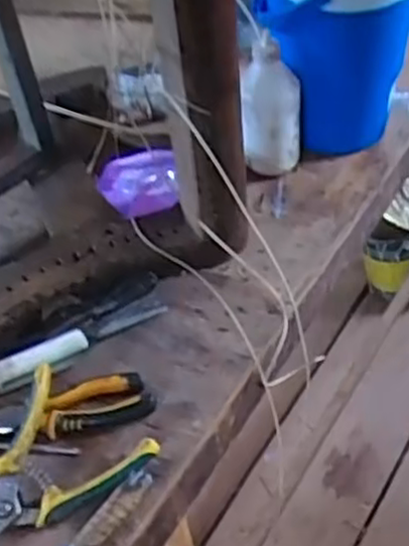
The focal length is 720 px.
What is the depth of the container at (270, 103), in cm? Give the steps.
Endpoints: (267, 32), (266, 176)
Actual span: about 17.2 cm
Span in the image = sqrt((267 - 266)^2 + (176 - 32)^2) = 144 px
Depth = focal length * actual span / span in the image = 720 * 17.2 / 144 = 86.0 cm
